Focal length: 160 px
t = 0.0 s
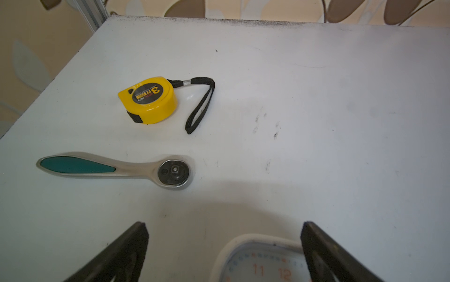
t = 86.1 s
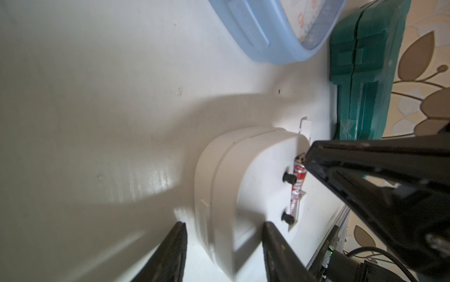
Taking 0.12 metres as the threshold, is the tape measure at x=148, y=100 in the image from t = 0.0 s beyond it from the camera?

Yep

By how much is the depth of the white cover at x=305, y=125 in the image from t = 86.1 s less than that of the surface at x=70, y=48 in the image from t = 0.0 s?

0.098 metres

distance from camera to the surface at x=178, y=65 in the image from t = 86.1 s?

0.079 metres

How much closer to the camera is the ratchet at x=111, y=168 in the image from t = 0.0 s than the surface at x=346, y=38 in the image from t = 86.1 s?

0.033 metres

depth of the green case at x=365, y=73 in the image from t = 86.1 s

0.193 metres

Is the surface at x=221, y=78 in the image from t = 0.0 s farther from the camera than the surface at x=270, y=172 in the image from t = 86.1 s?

Yep

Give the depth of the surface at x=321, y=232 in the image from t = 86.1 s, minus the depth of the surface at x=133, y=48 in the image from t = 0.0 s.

0.079 metres

